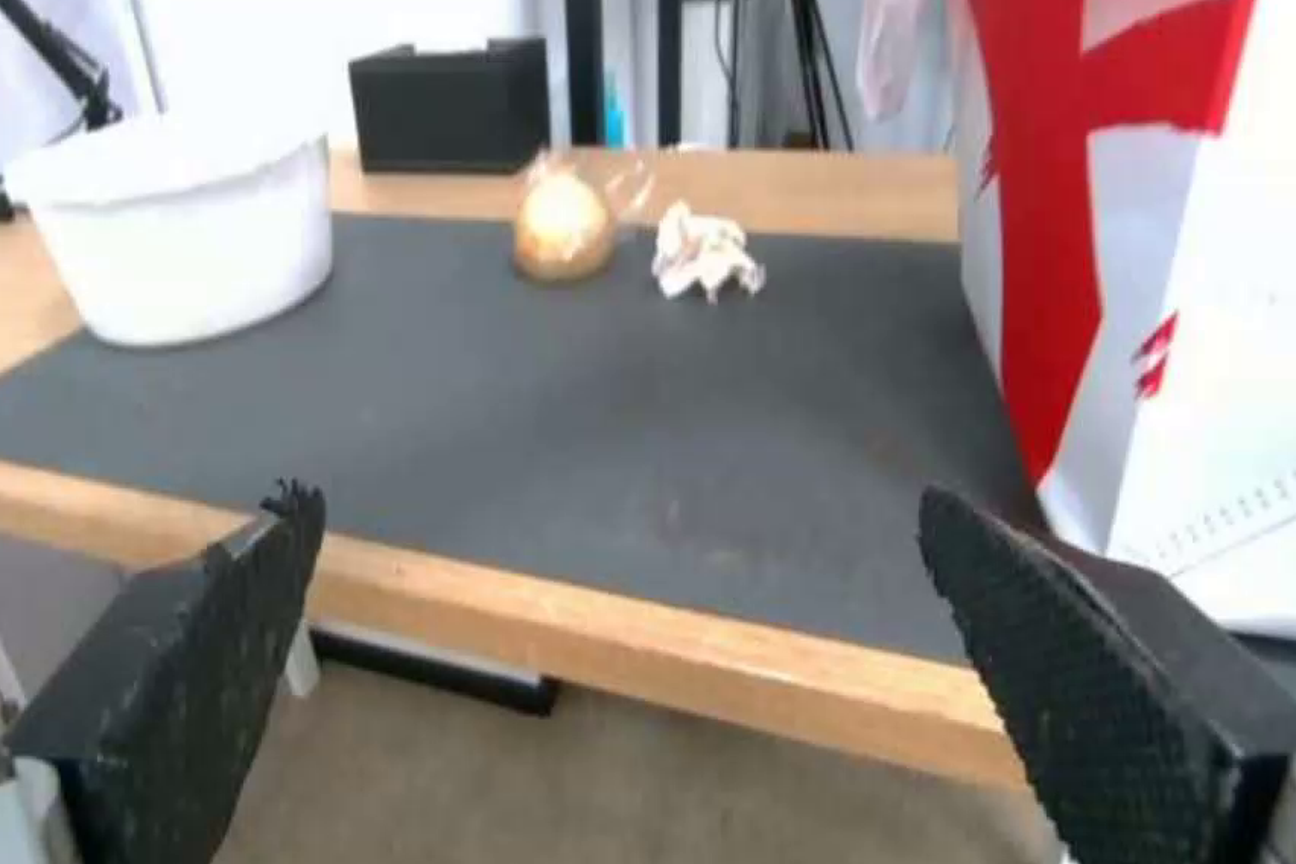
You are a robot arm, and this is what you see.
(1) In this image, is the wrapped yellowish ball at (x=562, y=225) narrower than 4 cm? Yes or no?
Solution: No
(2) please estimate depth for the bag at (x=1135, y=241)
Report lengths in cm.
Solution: 24.7
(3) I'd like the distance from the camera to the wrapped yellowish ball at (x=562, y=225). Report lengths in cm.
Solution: 54.8
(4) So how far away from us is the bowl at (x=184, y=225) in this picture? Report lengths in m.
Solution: 0.487
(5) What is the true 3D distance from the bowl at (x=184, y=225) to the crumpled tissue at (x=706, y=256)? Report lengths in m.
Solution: 0.355
